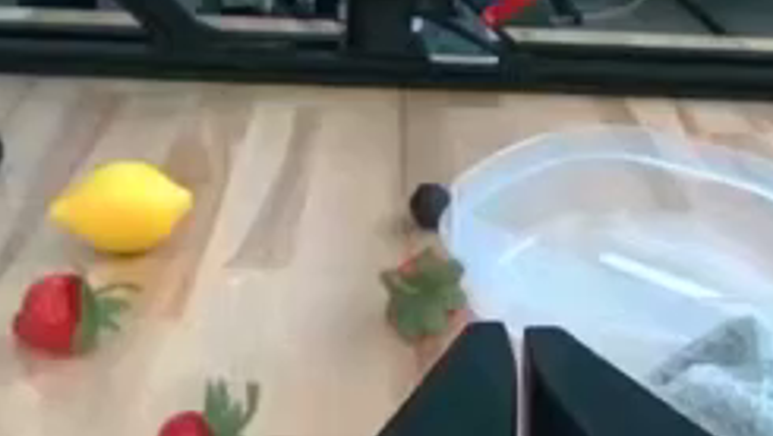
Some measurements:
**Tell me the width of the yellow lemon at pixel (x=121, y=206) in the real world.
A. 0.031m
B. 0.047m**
B. 0.047m

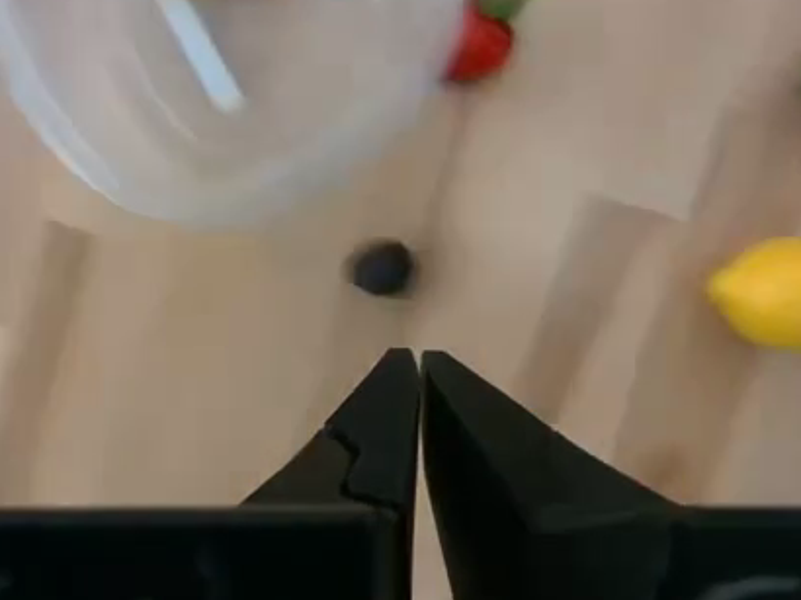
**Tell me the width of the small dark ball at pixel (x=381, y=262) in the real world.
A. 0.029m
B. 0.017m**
A. 0.029m

